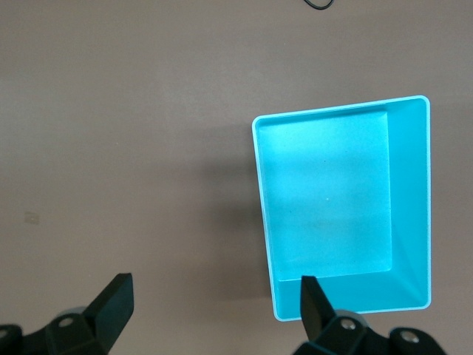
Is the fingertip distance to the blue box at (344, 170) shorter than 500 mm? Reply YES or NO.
YES
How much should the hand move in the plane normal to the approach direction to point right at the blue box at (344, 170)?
198 mm right, 35 mm up
